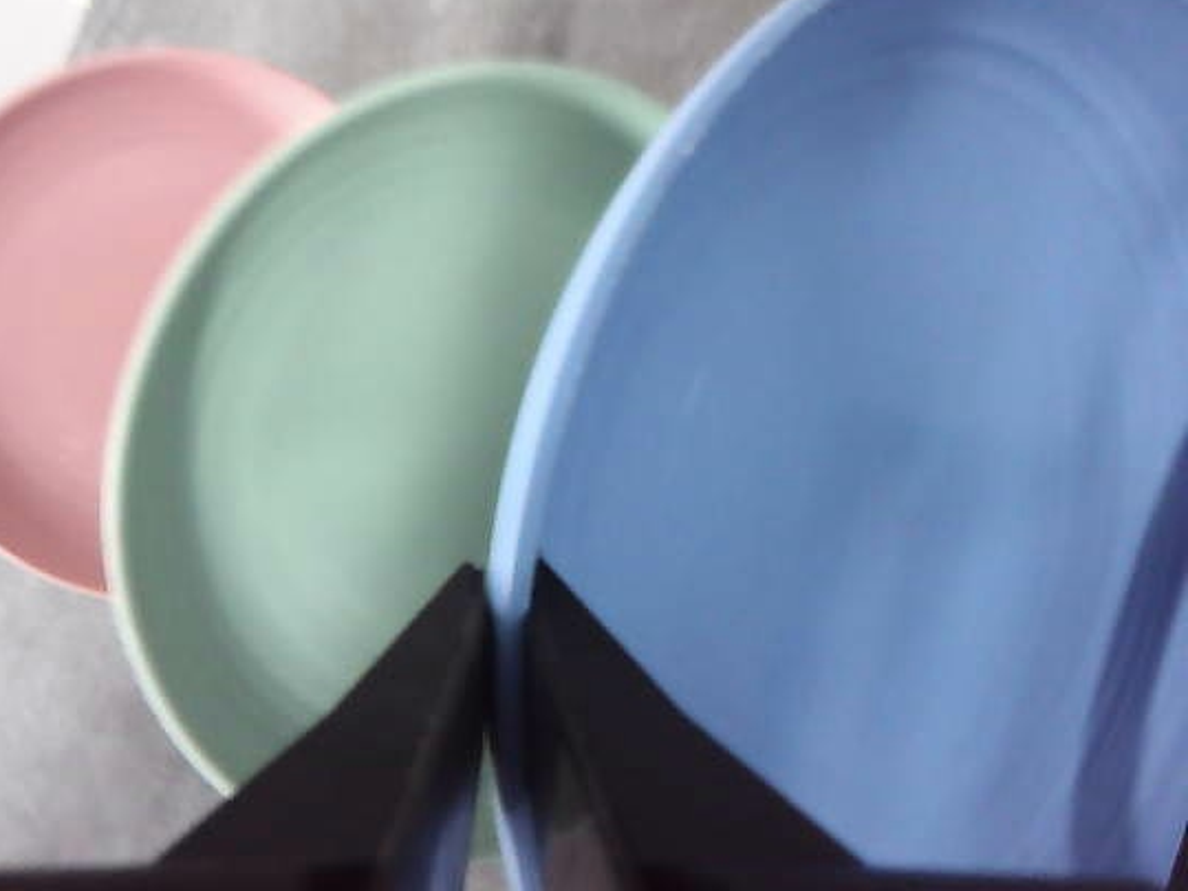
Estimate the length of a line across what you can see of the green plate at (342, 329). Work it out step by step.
Real span ≈ 16.2 cm
Opposite edges: (188, 755), (462, 69)
Span in the image = sqrt((462 - 188)^2 + (755 - 69)^2) = 739 px
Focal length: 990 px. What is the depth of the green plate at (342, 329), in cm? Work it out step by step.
Distance = focal length * real span / span in the image = 990 * 16.2 / 739 = 21.7 cm
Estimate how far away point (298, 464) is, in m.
0.236
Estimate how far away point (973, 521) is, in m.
0.171
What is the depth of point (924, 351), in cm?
16.3
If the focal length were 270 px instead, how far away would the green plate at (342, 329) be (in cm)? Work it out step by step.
Distance = focal length * real span / span in the image = 270 * 16.2 / 739 = 5.9 cm
